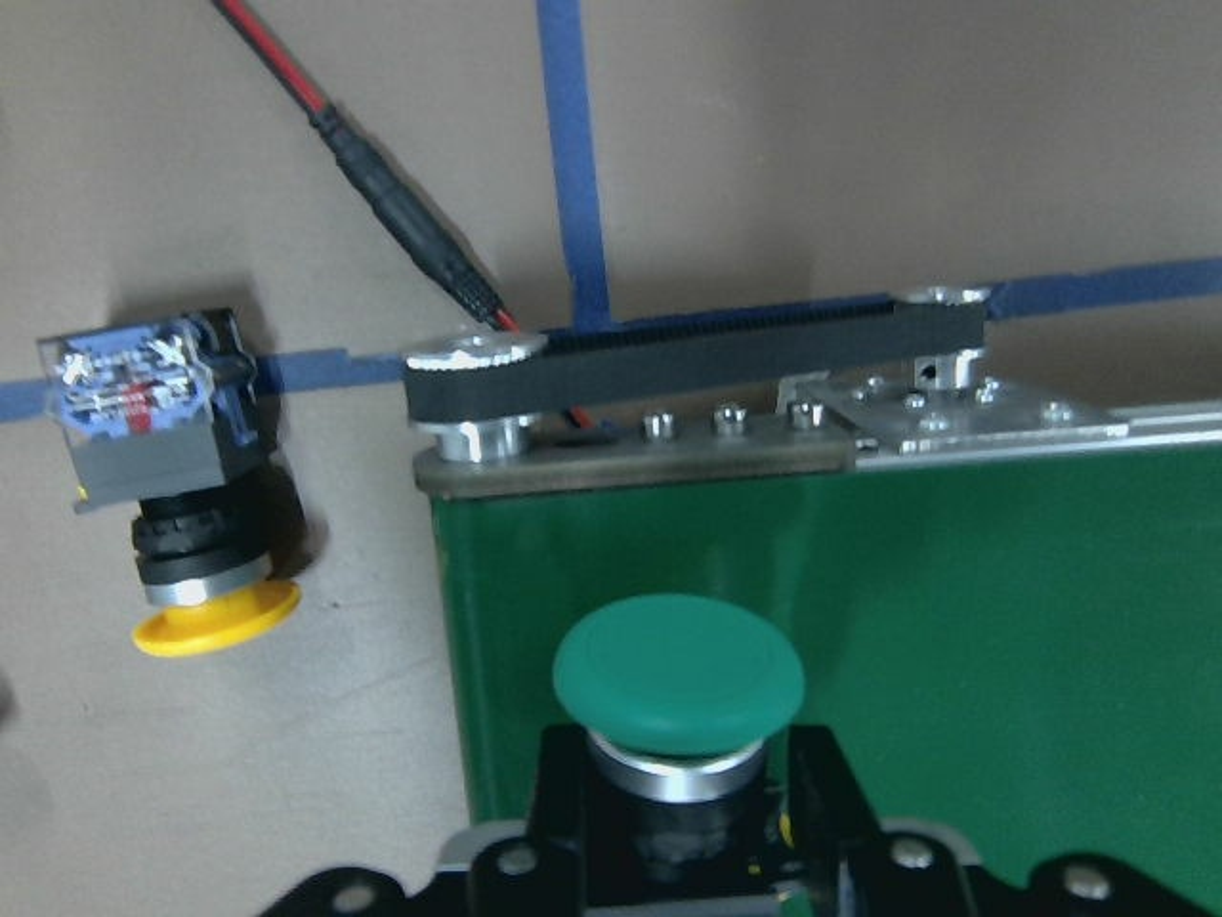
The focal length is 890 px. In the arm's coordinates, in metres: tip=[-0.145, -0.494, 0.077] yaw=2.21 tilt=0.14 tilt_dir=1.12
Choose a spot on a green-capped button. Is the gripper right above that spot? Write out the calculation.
Green-capped button: pixel (663, 673)
Spot straight below the gripper: (684, 779)
Error right in the image ≈ -0.006 m
Error up in the image ≈ 0.029 m
Image right, in the arm's axes = (cos(yaw), sin(yaw)) = (cos(2.21), sin(2.21)) = (-0.597, 0.803)
Image up, in the arm's axes = (-sin(yaw), cos(yaw)) = (-0.803, -0.597)
Move = error right × image right + error up × image up = -0.006 × (-0.597, 0.803) + 0.029 × (-0.803, -0.597) = (-0.020, -0.022) m
Target = tip + move = (-0.145, -0.494) + (-0.020, -0.022) = (-0.165, -0.516) m
Distance to move = √((-0.020)² + (-0.022)²) = 0.030 m
Lined up (within 0.02 m)? 0.030 ≥ 0.02, so no
